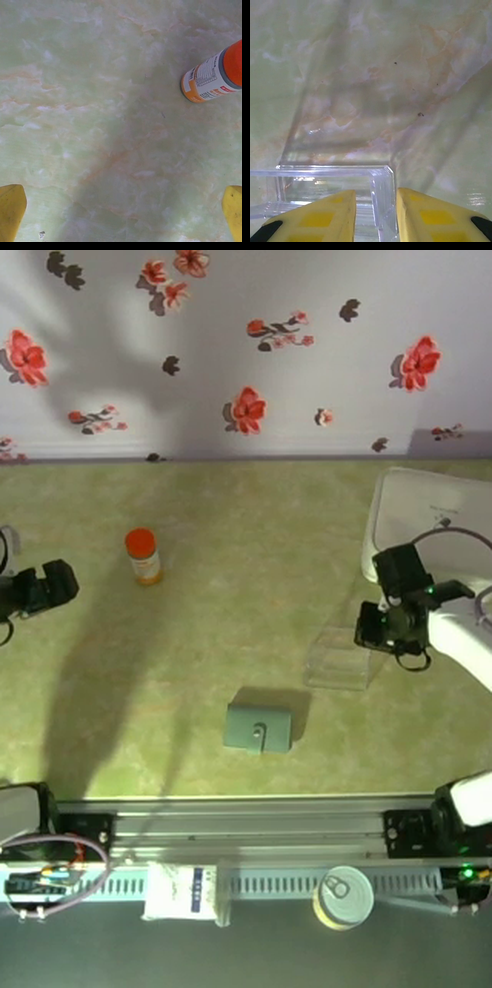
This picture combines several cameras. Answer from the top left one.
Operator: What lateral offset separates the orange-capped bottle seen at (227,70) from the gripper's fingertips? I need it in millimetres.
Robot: 113 millimetres to the right
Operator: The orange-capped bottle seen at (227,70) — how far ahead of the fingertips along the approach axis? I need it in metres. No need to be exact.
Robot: roughly 0.15 metres
